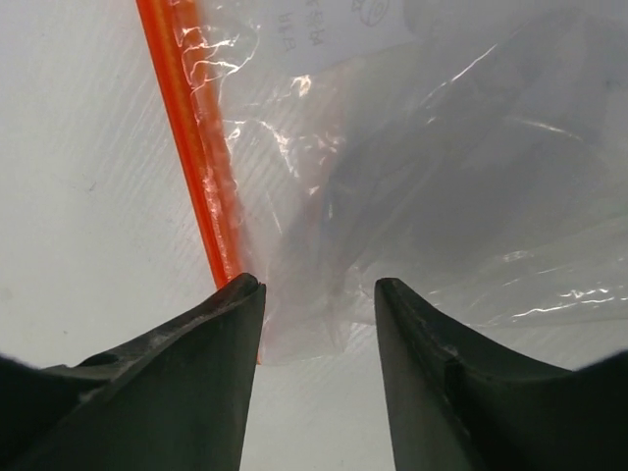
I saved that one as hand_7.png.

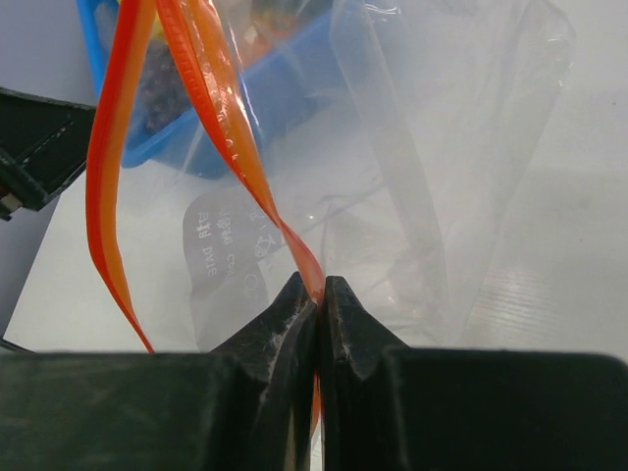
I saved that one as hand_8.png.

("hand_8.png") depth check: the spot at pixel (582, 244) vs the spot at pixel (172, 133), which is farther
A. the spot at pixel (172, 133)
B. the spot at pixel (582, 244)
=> A. the spot at pixel (172, 133)
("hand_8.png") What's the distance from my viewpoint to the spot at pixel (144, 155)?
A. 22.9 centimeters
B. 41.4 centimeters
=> B. 41.4 centimeters
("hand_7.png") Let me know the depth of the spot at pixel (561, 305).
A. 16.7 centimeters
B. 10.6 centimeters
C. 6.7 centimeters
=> A. 16.7 centimeters
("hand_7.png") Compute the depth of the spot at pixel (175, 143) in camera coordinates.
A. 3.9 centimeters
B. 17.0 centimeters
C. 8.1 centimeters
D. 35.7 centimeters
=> B. 17.0 centimeters
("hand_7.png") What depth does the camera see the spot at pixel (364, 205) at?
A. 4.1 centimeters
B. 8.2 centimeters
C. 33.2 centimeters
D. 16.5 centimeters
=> D. 16.5 centimeters
